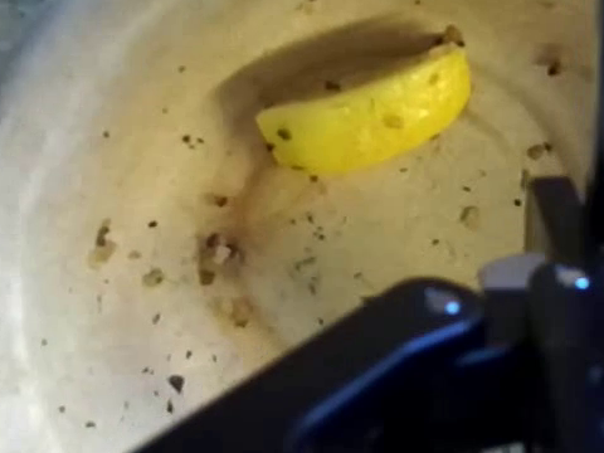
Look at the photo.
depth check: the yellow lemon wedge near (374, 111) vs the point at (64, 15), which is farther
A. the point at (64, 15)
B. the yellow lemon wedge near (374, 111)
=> B
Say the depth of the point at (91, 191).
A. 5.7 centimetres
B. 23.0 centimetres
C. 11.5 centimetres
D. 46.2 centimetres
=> B
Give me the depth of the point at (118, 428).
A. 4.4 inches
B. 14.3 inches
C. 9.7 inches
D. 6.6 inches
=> C
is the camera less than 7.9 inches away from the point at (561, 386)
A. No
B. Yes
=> B
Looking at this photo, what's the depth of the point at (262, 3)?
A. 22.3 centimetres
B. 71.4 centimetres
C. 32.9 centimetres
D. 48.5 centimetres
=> A
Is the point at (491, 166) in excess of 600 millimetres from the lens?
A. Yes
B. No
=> B
